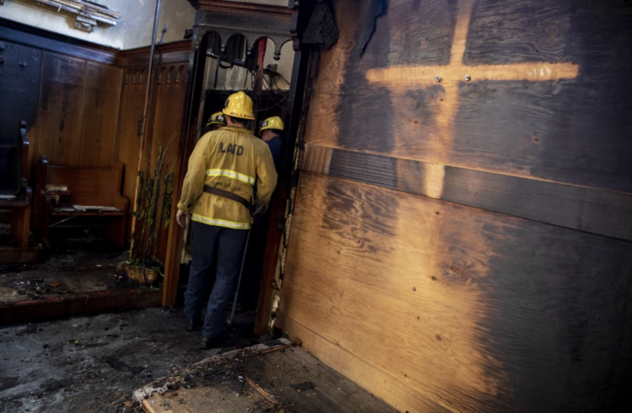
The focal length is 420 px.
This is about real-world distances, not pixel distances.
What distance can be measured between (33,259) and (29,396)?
9.49 feet

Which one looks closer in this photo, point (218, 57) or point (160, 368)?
point (160, 368)

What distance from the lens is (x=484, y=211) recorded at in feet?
8.52

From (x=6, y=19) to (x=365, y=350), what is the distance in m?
6.32

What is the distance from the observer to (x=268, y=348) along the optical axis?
11.7ft

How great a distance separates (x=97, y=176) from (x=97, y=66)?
5.76 ft

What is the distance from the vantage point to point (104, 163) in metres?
6.94

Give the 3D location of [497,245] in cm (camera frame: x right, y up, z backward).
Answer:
(109, -23, -254)

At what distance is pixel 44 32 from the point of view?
6.08 metres

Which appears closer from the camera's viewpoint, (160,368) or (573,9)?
(573,9)

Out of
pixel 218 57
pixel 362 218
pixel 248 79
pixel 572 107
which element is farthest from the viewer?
pixel 248 79

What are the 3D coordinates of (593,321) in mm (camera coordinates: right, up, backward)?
(1433, -596, -2180)

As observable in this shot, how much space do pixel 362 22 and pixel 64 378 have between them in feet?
11.9

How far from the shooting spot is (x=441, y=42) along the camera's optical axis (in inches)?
113

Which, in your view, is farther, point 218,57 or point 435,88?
point 218,57

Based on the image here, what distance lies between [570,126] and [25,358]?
427cm

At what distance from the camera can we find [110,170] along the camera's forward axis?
6.71 metres

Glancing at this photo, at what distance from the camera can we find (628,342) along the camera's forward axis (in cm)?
208

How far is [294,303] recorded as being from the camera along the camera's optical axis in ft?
12.5

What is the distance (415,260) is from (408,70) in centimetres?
137

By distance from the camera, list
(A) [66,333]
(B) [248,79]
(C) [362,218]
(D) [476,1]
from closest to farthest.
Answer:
1. (D) [476,1]
2. (C) [362,218]
3. (A) [66,333]
4. (B) [248,79]

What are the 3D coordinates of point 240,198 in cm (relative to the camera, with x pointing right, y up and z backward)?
(-69, 8, -388)

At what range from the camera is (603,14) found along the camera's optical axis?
86.8 inches
